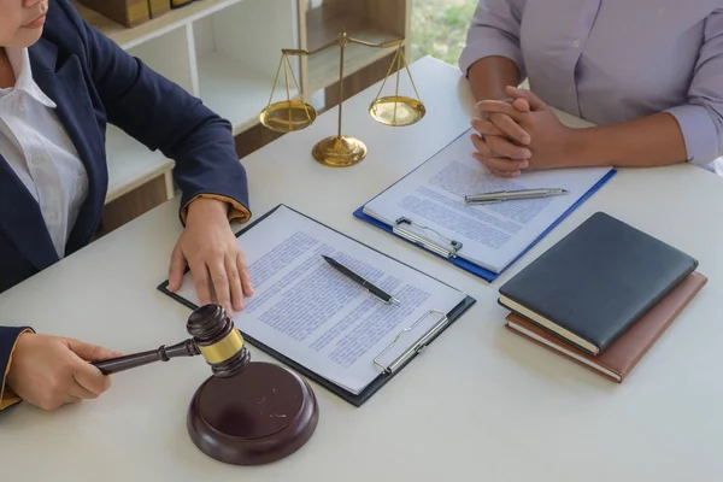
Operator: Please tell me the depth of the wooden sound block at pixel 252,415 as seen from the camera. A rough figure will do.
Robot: 113 centimetres
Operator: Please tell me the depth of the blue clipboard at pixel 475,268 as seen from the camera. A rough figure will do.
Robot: 130 centimetres
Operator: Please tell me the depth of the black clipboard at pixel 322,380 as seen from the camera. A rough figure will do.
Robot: 117 centimetres
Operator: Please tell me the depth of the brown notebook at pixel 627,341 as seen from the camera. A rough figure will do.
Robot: 120 centimetres
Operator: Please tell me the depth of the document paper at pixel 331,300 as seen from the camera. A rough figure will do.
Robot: 125 centimetres
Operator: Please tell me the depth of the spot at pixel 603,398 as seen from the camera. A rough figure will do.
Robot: 116 centimetres
